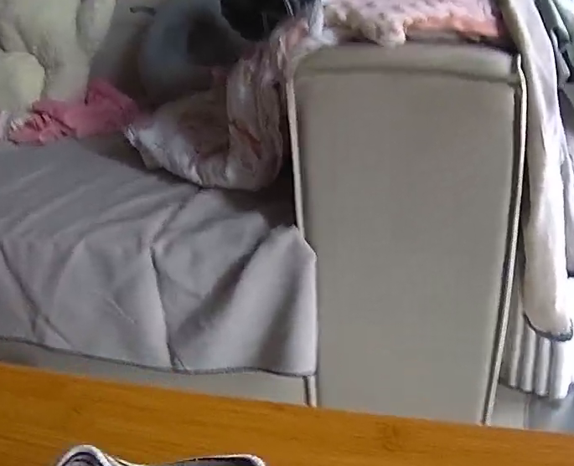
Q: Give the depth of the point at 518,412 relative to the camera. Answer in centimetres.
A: Somewhere near 99.8 cm.
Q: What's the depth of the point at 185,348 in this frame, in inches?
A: About 31.2 in.
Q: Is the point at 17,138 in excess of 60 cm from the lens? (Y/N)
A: Y
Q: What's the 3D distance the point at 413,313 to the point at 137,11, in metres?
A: 0.929 m or so.
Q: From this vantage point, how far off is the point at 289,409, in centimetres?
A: I'd say 32.2 cm.
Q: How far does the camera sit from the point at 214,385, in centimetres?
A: 80.7 cm or so.
